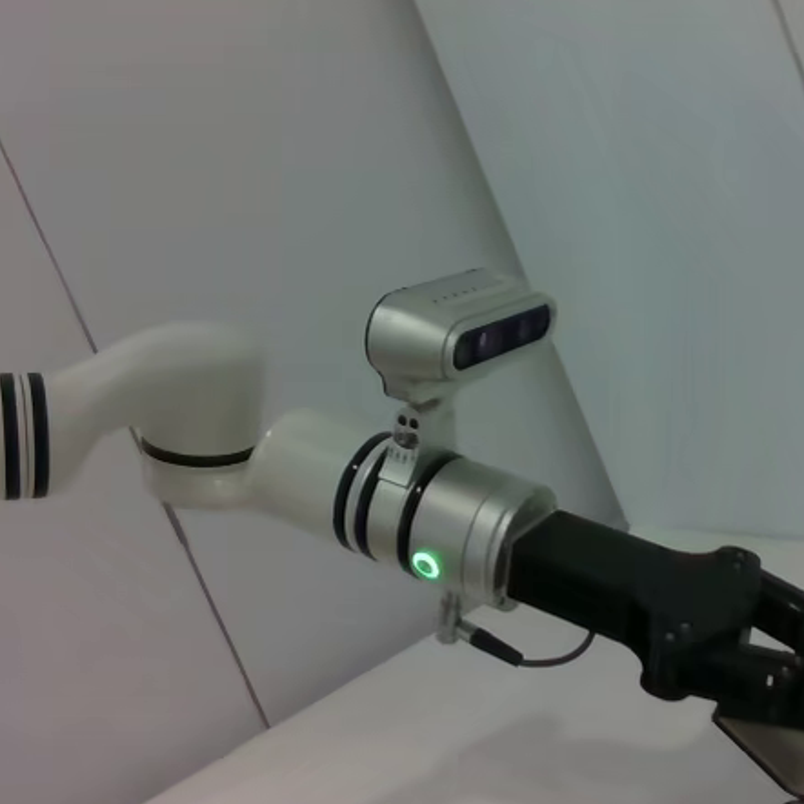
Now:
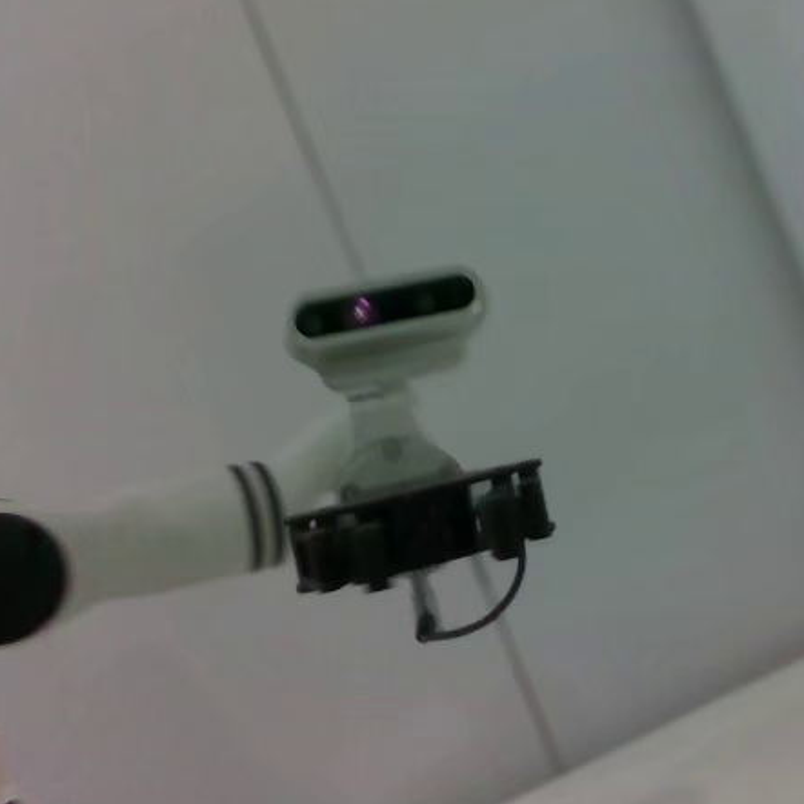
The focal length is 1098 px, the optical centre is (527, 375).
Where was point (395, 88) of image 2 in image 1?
[68, 26]
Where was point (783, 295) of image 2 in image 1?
[486, 245]
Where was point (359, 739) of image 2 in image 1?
[62, 717]
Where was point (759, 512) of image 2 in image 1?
[470, 455]
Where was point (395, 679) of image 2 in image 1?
[100, 652]
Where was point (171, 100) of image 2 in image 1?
out of view
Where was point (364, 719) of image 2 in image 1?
[67, 696]
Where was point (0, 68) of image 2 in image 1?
out of view
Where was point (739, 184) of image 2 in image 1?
[440, 135]
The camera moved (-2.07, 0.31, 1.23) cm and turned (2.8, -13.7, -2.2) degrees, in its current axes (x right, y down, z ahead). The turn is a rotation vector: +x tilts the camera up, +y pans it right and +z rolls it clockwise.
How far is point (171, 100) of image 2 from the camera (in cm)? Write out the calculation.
In image 1: out of view, so can't triangulate
Depth by eye ≈ 91.2 cm
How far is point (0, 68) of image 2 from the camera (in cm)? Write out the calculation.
In image 1: out of view, so can't triangulate
Depth by eye ≈ 88.5 cm
